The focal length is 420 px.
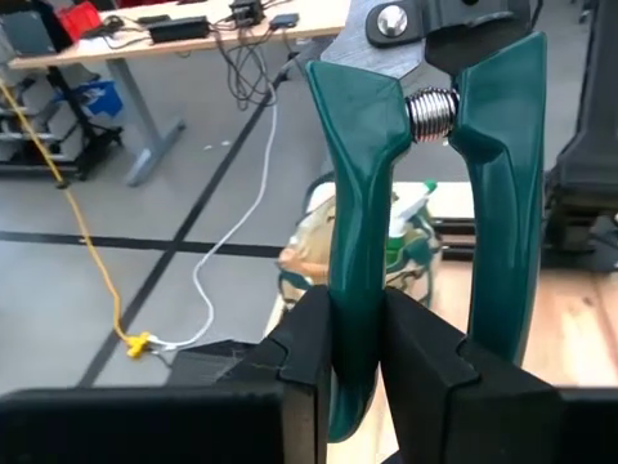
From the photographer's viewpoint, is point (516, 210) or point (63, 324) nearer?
point (516, 210)

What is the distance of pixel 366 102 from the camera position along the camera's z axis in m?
0.09

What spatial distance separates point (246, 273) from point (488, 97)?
1799mm

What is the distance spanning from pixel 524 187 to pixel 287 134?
2674 mm

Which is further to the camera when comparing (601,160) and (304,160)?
(304,160)

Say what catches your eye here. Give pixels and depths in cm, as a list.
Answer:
- pruning shears [496,146]: 8.5 cm

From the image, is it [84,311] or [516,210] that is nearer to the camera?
[516,210]

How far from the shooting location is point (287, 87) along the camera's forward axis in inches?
127.08

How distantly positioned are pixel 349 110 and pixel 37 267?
8.122ft

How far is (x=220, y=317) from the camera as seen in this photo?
1692 mm

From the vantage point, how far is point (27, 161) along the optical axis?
2.70 metres

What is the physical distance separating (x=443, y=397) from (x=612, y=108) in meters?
0.54

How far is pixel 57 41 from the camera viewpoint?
6.684 ft

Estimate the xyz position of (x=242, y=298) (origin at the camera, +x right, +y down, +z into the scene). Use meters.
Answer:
(-0.276, 0.277, 1.747)

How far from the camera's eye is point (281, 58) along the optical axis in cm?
317.3

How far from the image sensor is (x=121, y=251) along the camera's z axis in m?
2.11

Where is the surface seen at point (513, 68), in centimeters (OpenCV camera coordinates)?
(4.1, -3.3, 8.3)

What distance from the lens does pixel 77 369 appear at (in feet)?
5.36
